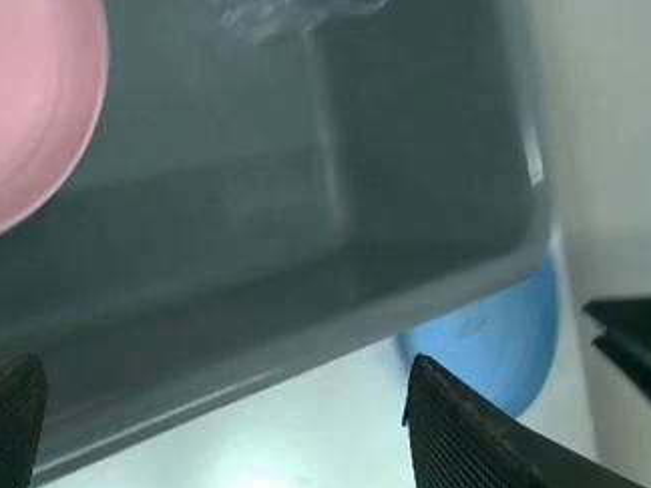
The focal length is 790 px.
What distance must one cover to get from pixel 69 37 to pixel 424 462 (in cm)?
32.0

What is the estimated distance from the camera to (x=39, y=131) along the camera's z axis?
377 millimetres

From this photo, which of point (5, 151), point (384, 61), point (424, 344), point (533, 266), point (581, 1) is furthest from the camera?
point (581, 1)

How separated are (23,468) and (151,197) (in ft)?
1.055

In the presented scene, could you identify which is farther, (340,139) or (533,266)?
(340,139)

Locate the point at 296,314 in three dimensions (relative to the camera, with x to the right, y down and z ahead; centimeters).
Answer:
(-1.4, 3.3, 36.5)

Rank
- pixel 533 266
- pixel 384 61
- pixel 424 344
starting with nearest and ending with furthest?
pixel 533 266
pixel 384 61
pixel 424 344

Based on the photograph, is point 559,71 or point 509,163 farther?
point 559,71

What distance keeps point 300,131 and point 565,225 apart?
0.374 meters

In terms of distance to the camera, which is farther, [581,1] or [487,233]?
[581,1]

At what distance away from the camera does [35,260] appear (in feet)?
1.280

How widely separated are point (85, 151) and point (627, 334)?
34.4cm

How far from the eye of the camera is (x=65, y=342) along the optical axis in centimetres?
37.9

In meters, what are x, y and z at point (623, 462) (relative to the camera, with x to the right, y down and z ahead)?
(0.297, 0.220, 0.808)

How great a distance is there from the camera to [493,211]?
475mm

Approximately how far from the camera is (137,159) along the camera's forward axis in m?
0.440

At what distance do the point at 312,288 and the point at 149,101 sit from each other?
143mm

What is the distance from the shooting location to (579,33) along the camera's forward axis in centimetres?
75.2

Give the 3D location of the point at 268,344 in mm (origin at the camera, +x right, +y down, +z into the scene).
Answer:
(-24, 41, 320)

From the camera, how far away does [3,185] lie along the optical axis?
14.18 inches

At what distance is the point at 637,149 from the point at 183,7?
17.91 inches

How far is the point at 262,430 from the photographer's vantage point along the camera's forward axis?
49.1 centimetres

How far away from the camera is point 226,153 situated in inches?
19.10
